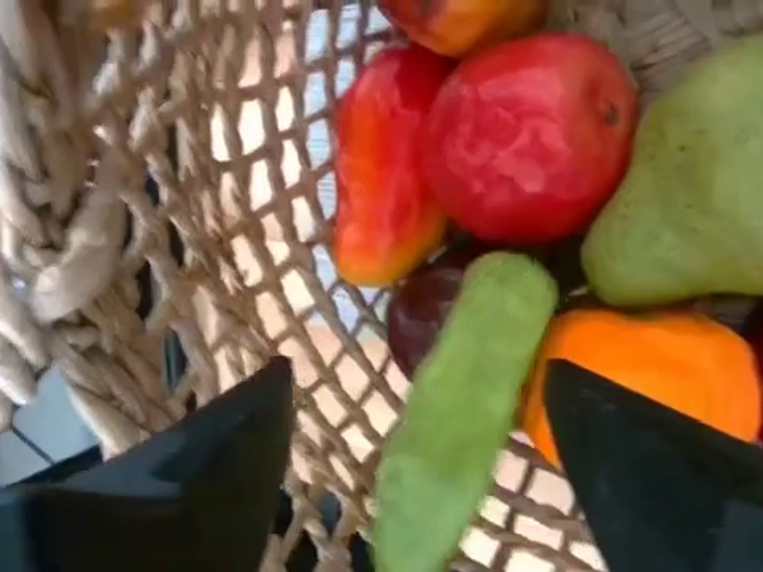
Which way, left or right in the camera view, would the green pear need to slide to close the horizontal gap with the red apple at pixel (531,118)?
left
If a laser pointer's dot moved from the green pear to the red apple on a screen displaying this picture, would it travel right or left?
left
